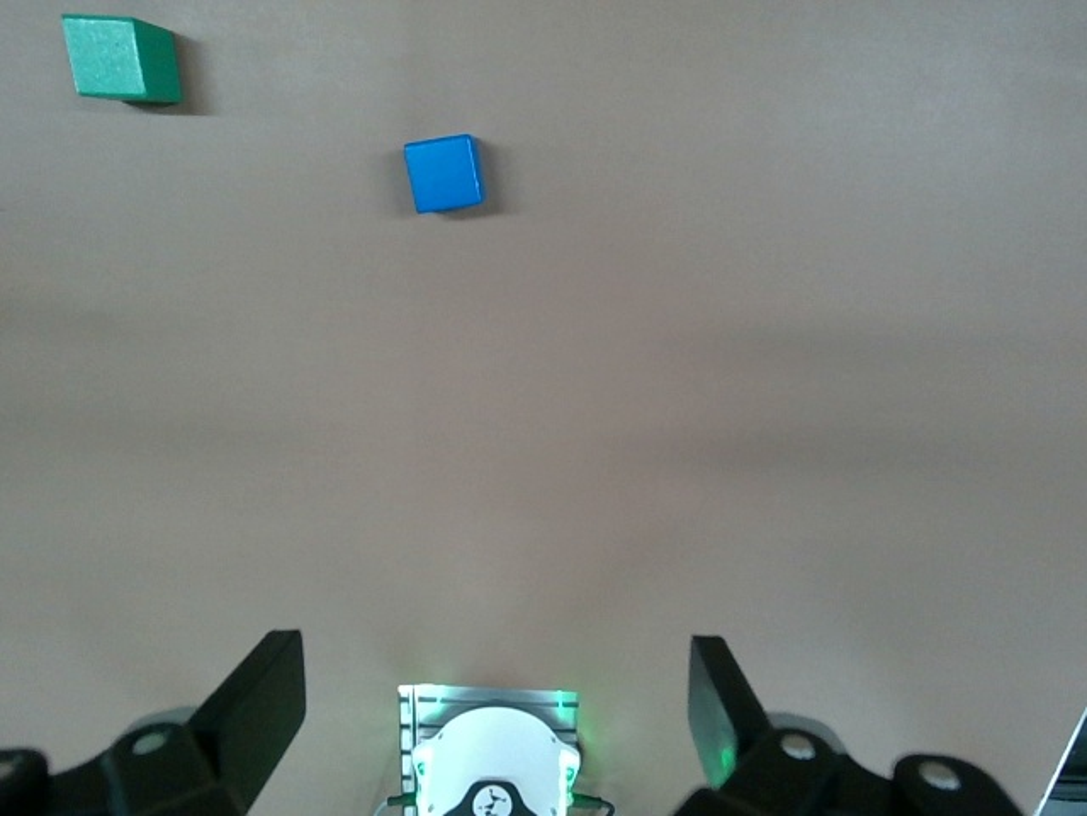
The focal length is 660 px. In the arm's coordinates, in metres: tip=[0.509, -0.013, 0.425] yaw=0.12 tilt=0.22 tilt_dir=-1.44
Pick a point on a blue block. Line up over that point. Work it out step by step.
Blue block: at (444, 165)
Where the gripper would land: (528, 317)
Gap right in the image ≈ -0.059 m
Gap up in the image ≈ 0.122 m
Image right, in the arm's axes = (cos(yaw), sin(yaw)) = (cos(0.12), sin(0.12)) = (0.993, 0.120)
Image up, in the arm's axes = (-sin(yaw), cos(yaw)) = (-0.120, 0.993)
Move = gap right × image right + gap up × image up = -0.059 × (0.993, 0.120) + 0.122 × (-0.120, 0.993) = (-0.073, 0.114) m
Goal = tip + move = (0.509, -0.013) + (-0.073, 0.114) = (0.436, 0.101) m
Distance to move = √((-0.073)² + 0.114²) = 0.135 m
Lined up already (within 0.02 m)? 0.135 ≥ 0.02, so no
